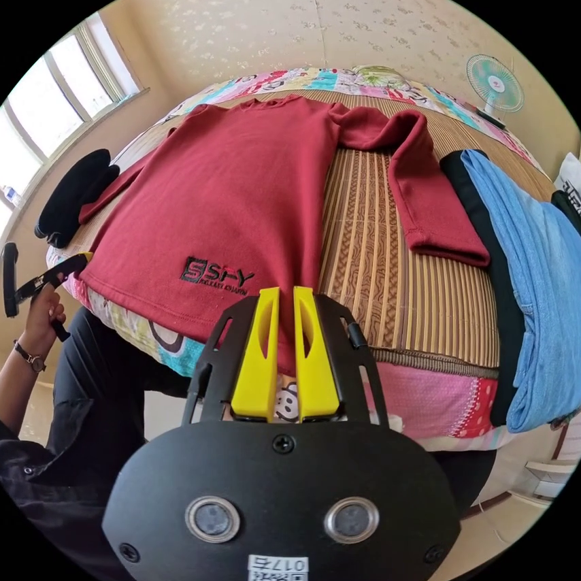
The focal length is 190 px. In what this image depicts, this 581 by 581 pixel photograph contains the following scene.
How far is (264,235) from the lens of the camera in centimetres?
22.9

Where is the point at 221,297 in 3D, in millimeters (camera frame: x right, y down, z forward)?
(-76, 8, 202)

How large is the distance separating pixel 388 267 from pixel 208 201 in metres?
0.283

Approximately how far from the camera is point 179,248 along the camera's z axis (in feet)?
0.787

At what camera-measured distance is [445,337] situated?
0.525 feet

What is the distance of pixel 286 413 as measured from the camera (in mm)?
180

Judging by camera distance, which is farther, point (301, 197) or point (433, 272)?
point (301, 197)

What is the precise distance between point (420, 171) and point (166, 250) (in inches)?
17.10

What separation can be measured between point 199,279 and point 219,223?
0.091 metres

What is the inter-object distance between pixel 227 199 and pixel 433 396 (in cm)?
36.9

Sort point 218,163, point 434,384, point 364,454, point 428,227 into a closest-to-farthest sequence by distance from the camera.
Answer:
point 364,454 → point 434,384 → point 428,227 → point 218,163

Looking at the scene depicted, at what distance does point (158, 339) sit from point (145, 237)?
18.2 cm

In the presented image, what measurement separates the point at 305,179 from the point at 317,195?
0.046 m

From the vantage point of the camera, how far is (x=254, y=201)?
0.849 feet

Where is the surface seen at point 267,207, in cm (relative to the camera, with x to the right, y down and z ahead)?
(-3.2, -11.7, 25.2)

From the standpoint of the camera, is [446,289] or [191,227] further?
[191,227]

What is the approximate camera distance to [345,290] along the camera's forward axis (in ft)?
0.678

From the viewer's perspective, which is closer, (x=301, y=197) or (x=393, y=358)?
(x=393, y=358)

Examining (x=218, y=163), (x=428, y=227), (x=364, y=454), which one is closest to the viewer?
(x=364, y=454)

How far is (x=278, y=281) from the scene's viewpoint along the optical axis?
8.10 inches

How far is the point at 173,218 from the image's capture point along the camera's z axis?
273mm

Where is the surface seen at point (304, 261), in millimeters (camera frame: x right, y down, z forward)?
(16, -33, 217)

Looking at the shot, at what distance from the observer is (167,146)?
38.8 cm
